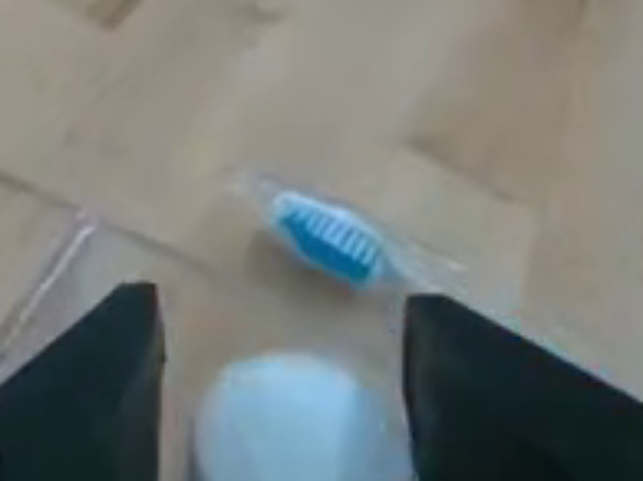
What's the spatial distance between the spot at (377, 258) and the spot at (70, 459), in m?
0.202 metres.
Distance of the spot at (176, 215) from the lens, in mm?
259 millimetres.
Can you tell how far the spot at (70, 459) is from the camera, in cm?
7.0 centimetres.
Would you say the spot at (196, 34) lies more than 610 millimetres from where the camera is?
No.
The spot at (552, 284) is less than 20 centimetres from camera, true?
No.
